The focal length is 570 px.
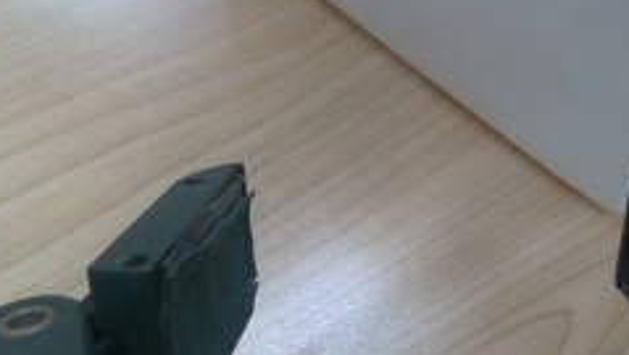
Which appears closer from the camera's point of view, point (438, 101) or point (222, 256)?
point (222, 256)

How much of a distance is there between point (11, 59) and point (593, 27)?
0.174 meters

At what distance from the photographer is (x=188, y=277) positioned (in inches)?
3.17

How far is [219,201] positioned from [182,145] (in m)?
0.090

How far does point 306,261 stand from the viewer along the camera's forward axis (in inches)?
6.26

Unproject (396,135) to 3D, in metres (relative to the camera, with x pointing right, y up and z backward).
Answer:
(0.026, 0.013, -0.180)

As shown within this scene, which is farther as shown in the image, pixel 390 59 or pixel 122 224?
pixel 390 59

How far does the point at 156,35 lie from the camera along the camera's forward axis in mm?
204

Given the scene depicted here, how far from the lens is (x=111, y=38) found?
203mm

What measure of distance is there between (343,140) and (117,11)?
9.2 centimetres

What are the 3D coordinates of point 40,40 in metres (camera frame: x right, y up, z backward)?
(-0.087, 0.044, -0.203)

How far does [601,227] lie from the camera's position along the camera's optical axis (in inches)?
6.32

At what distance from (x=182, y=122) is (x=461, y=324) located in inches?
4.08

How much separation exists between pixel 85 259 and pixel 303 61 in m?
0.091

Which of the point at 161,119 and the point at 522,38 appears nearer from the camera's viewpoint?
the point at 522,38

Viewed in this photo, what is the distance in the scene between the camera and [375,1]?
0.187 meters

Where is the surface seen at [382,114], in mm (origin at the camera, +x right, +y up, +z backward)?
(23, 20, -185)

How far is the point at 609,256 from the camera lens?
0.511 feet

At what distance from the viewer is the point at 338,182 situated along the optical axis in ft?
0.563

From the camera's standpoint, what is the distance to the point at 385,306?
0.496 feet

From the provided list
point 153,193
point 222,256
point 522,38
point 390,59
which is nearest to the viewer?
point 222,256

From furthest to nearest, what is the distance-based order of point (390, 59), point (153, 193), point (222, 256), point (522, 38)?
point (390, 59) → point (153, 193) → point (522, 38) → point (222, 256)

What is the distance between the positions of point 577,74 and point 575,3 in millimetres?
19
